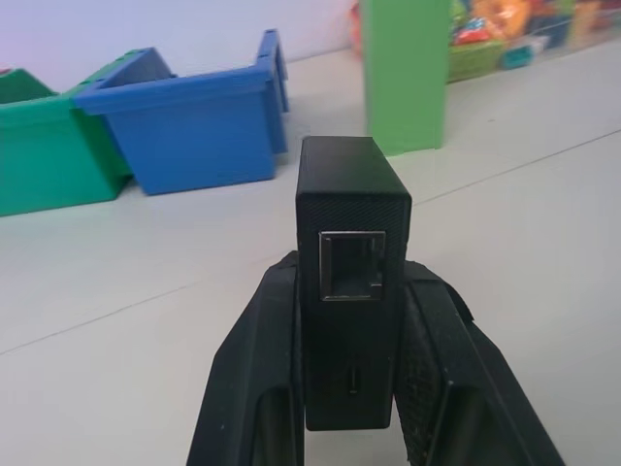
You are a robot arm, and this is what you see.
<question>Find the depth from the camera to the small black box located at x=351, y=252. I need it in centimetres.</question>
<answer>6.9</answer>
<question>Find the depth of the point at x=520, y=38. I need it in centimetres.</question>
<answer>40.2</answer>
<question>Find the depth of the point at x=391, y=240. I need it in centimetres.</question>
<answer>6.8</answer>
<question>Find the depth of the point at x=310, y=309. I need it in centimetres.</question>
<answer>7.2</answer>
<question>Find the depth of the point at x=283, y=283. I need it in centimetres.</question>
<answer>7.4</answer>
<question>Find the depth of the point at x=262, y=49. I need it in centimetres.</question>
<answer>30.8</answer>
